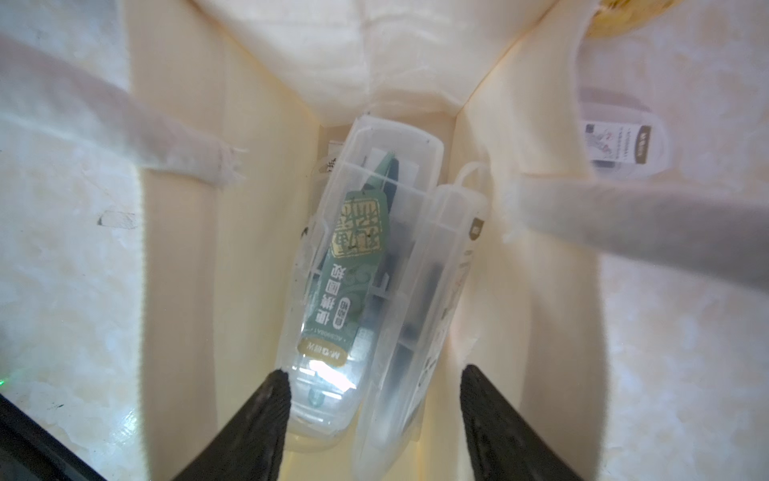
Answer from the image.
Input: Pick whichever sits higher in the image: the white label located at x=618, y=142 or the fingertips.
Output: the white label located at x=618, y=142
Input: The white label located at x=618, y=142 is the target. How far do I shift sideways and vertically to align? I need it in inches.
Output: right by 6.6 inches / up by 2.2 inches
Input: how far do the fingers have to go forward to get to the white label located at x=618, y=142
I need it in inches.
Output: around 5.2 inches
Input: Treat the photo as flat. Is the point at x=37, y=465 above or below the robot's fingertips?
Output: below
